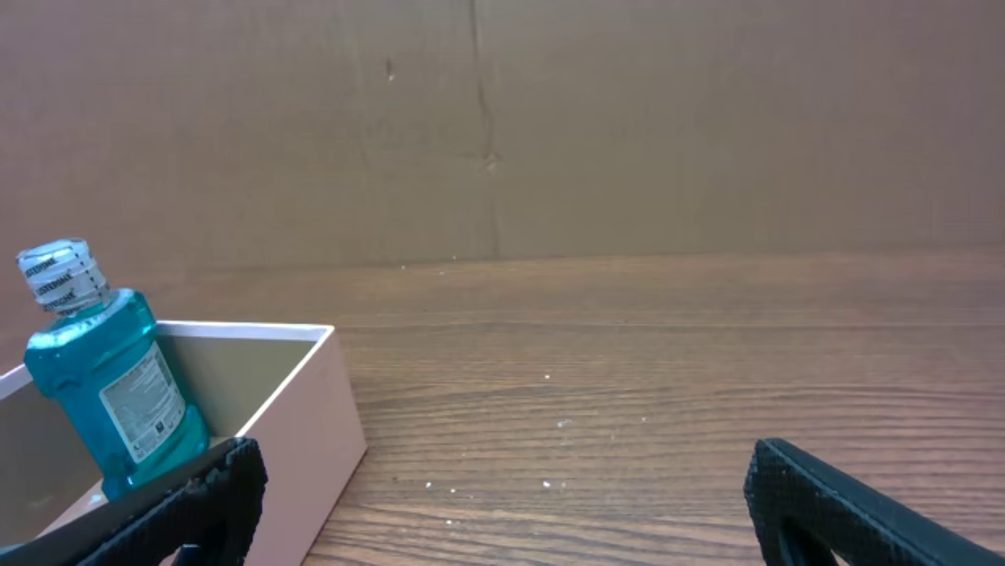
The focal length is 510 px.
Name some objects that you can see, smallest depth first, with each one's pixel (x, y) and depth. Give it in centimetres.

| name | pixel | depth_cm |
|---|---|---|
| white box | [285, 387] | 26.6 |
| teal mouthwash bottle | [99, 357] | 28.7 |

